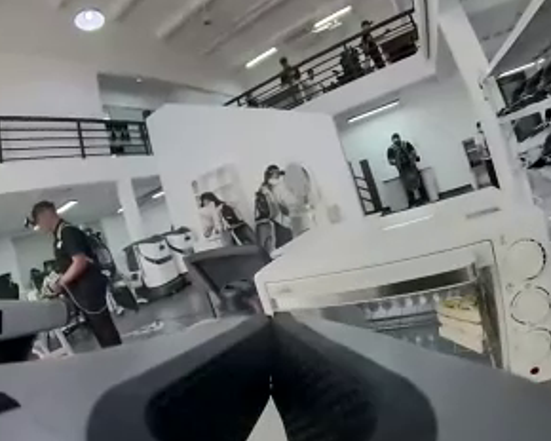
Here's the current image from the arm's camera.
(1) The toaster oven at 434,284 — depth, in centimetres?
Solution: 33.1
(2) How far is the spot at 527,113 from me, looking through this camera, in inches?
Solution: 53.7
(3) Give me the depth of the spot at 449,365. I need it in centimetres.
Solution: 6.9
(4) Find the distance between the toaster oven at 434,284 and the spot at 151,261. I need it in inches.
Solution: 189.5
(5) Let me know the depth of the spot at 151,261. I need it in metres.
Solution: 4.549
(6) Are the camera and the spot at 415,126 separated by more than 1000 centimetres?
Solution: no
